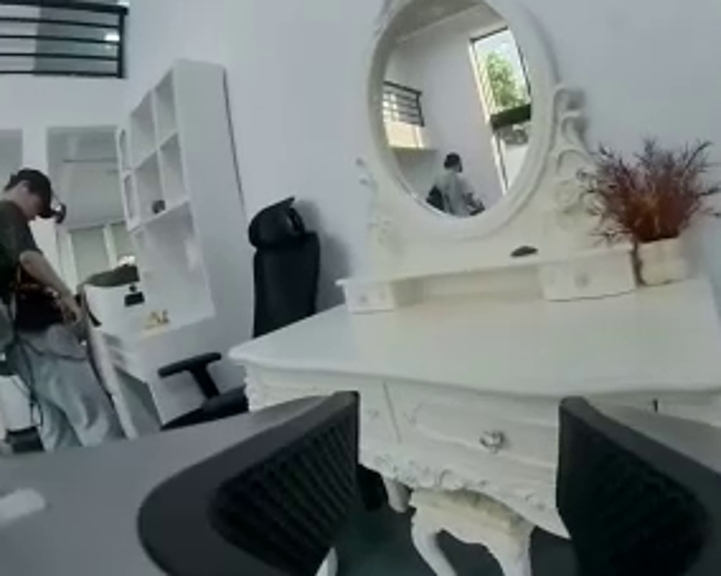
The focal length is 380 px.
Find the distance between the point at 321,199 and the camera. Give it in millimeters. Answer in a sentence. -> The point at 321,199 is at a depth of 1290 mm.
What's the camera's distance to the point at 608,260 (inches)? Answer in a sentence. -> Looking through the camera, the point at 608,260 is about 22.0 in away.
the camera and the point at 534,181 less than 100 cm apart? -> yes
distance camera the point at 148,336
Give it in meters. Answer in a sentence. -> Along the camera's viewing axis, the point at 148,336 is 1.422 m out.
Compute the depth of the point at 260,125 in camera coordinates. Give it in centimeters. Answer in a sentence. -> Seen from the camera, the point at 260,125 lies at a depth of 148.1 cm.
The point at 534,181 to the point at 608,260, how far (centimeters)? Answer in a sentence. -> The vector from the point at 534,181 to the point at 608,260 has a length of 24.1 cm.
